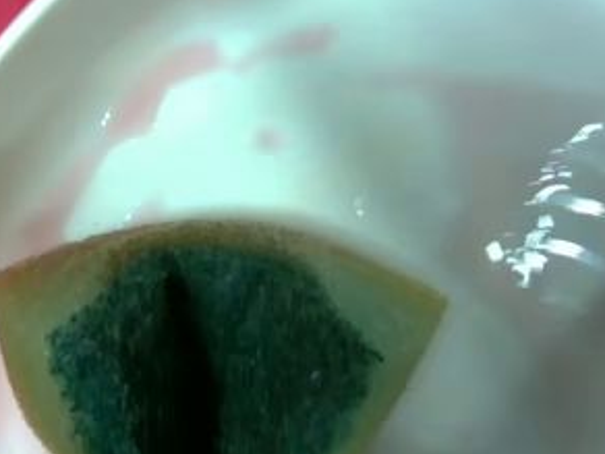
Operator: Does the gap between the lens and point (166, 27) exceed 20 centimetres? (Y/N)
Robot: N
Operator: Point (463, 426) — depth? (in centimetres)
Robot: Estimated at 10.3 centimetres.
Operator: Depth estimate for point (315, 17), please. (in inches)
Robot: Roughly 3.5 inches from the viewpoint.
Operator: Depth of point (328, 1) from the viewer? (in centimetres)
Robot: Around 8.9 centimetres.
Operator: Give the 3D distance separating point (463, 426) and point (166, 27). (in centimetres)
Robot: approx 7.1 centimetres
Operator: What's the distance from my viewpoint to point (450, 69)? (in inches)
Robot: Somewhere near 3.7 inches.
